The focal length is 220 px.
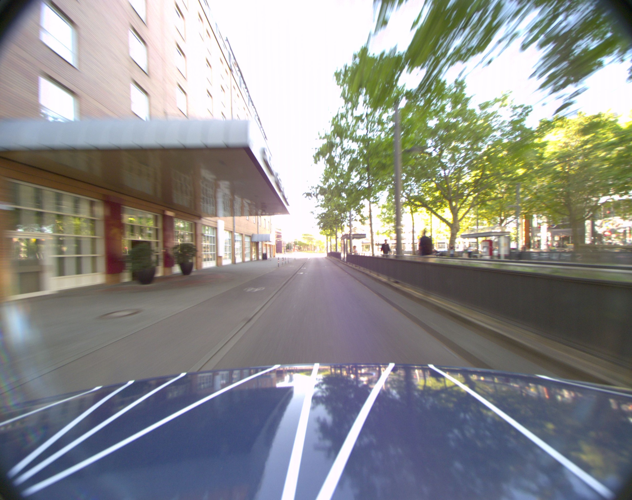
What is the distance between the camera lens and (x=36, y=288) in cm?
776

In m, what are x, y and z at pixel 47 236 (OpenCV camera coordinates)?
(-9.50, -0.57, 7.82)

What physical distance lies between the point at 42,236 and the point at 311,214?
2095 cm

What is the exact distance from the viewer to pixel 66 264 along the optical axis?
28.2ft

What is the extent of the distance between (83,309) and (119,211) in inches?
229

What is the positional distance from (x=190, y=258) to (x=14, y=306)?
7831 mm

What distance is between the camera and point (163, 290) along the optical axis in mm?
9613

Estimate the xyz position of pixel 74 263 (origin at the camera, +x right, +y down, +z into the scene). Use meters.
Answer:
(-9.92, 0.45, 9.05)

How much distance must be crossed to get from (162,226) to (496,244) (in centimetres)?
2617

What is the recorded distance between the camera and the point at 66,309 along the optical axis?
645 cm

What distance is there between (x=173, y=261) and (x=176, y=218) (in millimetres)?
2897

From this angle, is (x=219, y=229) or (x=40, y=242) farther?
(x=219, y=229)

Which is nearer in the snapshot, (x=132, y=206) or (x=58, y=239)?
(x=58, y=239)

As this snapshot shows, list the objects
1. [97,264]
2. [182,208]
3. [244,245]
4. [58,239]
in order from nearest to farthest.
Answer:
1. [58,239]
2. [97,264]
3. [182,208]
4. [244,245]

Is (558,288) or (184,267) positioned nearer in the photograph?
(558,288)

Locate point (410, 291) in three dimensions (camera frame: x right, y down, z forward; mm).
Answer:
(2569, 1065, 6104)

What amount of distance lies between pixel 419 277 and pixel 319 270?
495 inches

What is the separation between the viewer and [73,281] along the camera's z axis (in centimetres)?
867

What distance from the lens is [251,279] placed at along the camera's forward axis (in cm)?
1305

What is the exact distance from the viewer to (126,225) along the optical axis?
438 inches

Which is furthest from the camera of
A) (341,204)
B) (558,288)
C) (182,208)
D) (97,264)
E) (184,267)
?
(341,204)

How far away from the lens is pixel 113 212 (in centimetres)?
1013

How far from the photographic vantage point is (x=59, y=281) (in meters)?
8.17
